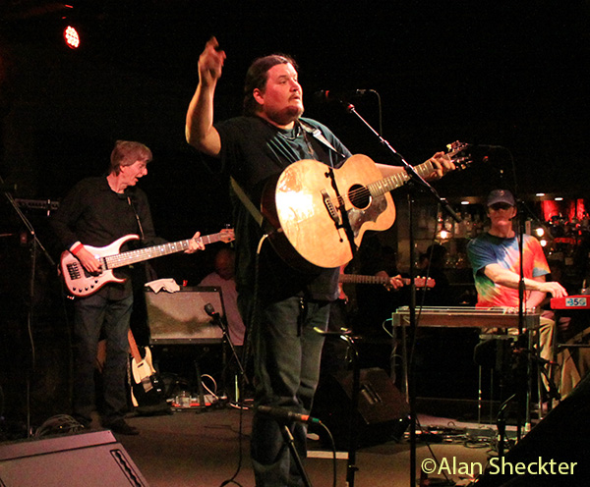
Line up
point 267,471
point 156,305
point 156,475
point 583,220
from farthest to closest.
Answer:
point 583,220, point 156,305, point 156,475, point 267,471

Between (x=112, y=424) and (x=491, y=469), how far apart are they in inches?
160

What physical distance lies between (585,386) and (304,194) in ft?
4.53

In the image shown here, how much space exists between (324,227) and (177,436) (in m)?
3.20

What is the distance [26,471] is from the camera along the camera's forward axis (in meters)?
2.22

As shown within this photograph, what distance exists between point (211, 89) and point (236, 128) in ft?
1.01

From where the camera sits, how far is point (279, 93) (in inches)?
114

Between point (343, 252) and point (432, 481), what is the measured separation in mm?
1641

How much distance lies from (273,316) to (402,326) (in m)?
3.06

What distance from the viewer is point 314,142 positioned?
3080 mm

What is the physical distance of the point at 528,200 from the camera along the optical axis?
11789 millimetres

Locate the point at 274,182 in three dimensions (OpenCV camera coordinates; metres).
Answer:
(-0.08, -0.25, 2.64)

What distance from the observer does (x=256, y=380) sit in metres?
2.77

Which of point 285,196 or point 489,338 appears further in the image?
point 489,338

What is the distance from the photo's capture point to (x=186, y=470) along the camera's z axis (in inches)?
163

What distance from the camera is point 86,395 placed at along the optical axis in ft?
17.0

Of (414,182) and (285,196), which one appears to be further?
(414,182)

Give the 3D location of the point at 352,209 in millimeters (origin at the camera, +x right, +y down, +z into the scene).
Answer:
(265, -156, 2986)

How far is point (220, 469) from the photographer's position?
4.15 m

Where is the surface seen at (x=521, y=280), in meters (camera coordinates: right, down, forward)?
(1.48, 0.24, 4.23)

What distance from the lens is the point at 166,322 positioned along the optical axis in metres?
6.93

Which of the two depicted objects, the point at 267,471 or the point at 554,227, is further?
the point at 554,227

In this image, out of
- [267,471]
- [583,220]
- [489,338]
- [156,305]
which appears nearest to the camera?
[267,471]
